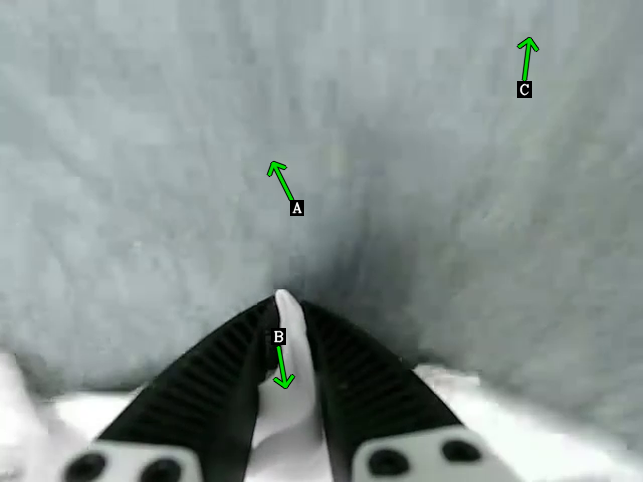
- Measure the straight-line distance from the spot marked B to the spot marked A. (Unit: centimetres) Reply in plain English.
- They're about 5.6 centimetres apart.
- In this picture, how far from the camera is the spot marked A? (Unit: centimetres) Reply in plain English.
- 10.5 centimetres.
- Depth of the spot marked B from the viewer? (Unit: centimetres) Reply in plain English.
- It's 11.6 centimetres away.
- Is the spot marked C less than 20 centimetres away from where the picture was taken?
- Yep.
